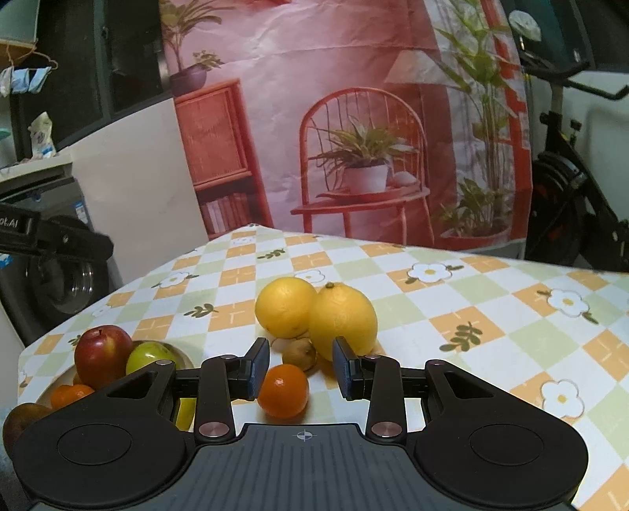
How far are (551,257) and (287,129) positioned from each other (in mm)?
1127

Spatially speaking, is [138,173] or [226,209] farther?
[138,173]

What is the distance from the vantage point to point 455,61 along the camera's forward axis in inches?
26.37

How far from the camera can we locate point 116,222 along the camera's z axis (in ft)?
3.617

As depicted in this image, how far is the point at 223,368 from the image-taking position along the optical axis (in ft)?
0.291

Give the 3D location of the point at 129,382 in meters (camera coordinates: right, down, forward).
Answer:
(-0.051, 0.031, 0.072)

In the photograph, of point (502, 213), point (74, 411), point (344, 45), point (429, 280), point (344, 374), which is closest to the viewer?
point (74, 411)

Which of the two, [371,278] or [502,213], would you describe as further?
[502,213]

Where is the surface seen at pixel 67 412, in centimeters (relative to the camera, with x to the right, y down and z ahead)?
(-5.9, 3.4, 5.0)

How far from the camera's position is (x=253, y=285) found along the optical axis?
1.272ft

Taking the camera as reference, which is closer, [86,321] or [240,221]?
[86,321]

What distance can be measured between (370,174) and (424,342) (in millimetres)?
710

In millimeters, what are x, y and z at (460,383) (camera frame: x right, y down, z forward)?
(50, 34, 78)

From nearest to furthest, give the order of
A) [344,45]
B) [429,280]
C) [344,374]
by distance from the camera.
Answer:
[344,374]
[429,280]
[344,45]

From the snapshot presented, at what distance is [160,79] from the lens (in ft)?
3.234

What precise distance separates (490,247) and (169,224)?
1.295 m

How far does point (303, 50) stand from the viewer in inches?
25.92

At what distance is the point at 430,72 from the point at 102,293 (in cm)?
146.7

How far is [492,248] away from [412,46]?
2.572ft

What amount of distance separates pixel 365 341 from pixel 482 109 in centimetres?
99.0

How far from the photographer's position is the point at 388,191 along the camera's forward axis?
2.810 ft

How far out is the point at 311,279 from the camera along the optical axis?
0.374m

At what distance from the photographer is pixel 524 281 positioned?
0.270m
